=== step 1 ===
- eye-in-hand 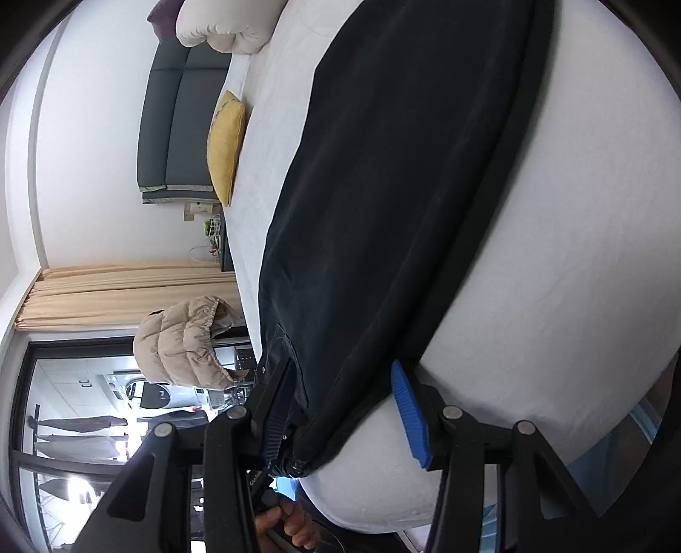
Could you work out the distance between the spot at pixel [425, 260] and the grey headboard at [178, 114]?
83.1 in
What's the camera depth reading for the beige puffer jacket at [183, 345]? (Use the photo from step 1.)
48.3 in
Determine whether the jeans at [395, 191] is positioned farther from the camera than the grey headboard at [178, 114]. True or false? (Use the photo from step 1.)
false
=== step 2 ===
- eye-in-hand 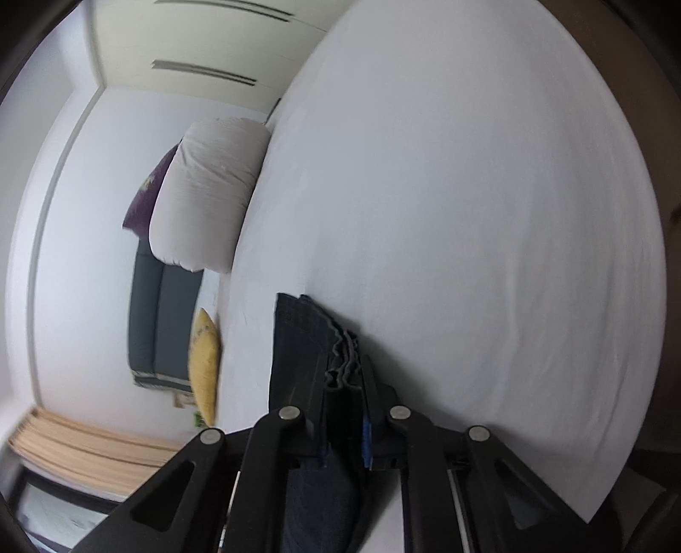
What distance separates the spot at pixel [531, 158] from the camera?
3.5 in
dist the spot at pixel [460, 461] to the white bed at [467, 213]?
4.5 in
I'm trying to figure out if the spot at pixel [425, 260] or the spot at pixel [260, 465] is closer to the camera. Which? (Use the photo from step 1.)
the spot at pixel [260, 465]
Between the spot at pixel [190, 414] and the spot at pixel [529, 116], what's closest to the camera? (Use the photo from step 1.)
the spot at pixel [529, 116]
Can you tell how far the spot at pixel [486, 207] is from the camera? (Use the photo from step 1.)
3.8 in
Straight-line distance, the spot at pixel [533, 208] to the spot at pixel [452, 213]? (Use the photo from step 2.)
1.9 in
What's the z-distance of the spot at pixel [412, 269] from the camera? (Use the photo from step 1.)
4.9 in
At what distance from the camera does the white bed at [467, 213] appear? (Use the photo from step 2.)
4.7 in
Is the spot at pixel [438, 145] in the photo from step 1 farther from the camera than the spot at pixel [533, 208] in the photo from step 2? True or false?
true
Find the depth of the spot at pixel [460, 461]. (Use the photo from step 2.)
2.4 in
